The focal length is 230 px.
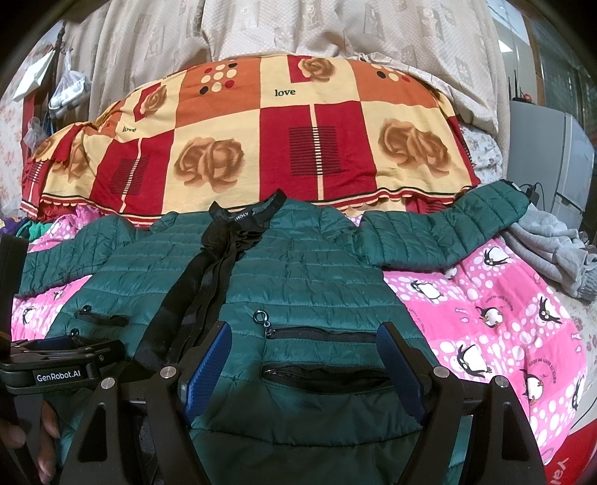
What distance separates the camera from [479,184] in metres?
0.41

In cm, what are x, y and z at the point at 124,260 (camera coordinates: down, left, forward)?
(-0.2, 27.7, 28.7)

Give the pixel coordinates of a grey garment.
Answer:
[549, 250]

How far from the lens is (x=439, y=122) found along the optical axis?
17.50 inches

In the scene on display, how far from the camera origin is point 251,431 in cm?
11.9

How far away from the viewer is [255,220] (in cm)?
34.5

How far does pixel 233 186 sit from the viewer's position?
0.51m

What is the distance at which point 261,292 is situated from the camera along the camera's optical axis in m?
0.24

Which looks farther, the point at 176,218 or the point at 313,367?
the point at 176,218

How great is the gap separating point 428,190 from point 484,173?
0.31m

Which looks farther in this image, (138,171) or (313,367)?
(138,171)

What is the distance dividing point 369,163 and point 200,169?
1.367 feet

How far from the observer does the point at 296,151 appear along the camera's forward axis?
1.628ft

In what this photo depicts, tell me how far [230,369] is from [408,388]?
13.4cm

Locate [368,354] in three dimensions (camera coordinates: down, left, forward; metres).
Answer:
(0.079, -0.059, 0.179)

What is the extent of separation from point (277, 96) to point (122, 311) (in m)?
0.59

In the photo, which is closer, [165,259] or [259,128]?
[165,259]

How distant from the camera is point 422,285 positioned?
31.3cm
